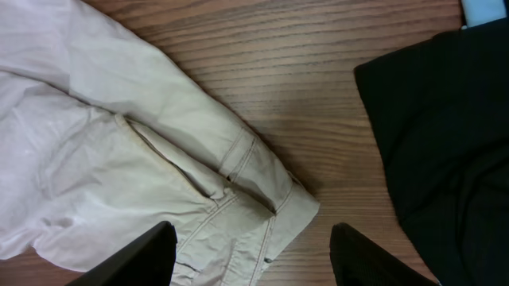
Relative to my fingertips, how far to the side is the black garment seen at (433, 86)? Right: 17.4 centimeters.
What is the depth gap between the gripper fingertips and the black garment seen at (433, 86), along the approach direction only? 17.6 centimeters.
